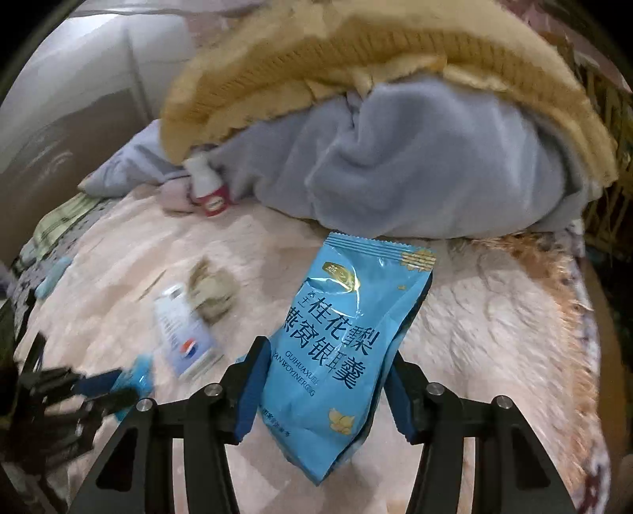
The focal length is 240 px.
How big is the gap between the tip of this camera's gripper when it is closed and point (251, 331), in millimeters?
99

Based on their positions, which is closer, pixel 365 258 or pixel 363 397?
pixel 363 397

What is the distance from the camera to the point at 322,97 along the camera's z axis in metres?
0.189

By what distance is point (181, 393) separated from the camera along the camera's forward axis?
175 millimetres

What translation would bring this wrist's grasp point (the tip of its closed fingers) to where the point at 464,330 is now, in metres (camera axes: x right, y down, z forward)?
(0.103, 0.000, 0.021)

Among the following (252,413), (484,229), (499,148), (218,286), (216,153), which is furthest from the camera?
(216,153)

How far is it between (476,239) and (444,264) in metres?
0.043

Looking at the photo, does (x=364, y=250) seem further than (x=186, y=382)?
No

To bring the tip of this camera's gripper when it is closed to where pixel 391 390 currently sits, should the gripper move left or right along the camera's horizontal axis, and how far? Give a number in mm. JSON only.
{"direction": "right", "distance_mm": 30}

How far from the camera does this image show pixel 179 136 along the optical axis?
0.316 metres

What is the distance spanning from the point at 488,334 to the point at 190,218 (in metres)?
0.422

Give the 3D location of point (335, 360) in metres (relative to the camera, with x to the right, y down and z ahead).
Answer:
(0.007, 0.034, 0.098)

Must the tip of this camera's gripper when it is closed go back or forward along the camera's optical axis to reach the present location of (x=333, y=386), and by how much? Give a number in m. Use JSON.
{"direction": "back", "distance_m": 0.036}

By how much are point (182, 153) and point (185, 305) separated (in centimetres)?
29.4

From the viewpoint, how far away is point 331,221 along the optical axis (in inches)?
7.87

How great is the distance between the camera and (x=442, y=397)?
0.230 ft

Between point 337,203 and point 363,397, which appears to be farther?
point 337,203

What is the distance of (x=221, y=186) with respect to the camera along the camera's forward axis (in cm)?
33.8

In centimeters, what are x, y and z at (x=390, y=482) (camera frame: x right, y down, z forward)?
(4.2, 11.9, 10.2)

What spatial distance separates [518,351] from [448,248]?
0.367 feet

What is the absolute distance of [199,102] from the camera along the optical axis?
0.254 m

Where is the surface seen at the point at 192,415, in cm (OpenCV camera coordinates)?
(-4.1, 4.4, 6.2)

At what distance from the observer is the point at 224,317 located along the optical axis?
0.223 metres

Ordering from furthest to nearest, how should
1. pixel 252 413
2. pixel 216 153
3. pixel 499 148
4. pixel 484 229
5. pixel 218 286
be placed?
pixel 216 153
pixel 218 286
pixel 484 229
pixel 499 148
pixel 252 413

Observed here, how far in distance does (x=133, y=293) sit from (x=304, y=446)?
0.331 m

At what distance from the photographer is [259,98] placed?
22.9 cm

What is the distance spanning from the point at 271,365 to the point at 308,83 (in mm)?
266
